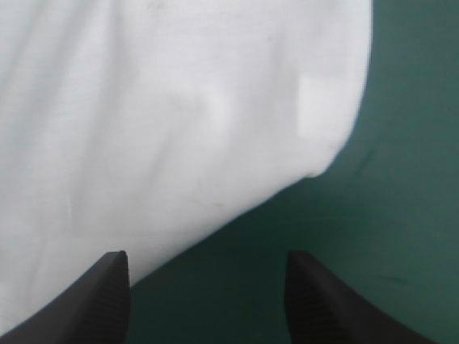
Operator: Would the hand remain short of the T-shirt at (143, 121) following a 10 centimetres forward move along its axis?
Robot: no
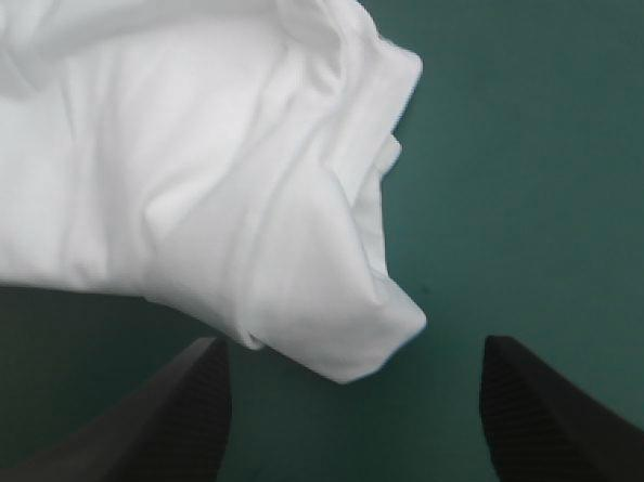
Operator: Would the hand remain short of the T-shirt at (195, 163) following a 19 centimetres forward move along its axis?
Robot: no
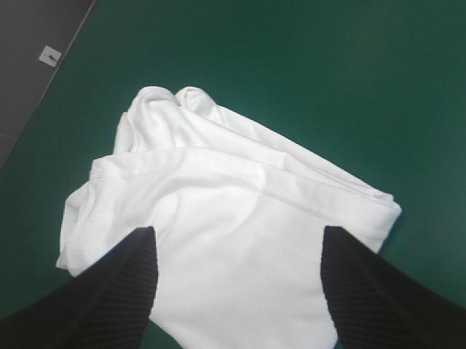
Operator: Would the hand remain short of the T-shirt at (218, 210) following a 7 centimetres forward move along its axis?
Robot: yes
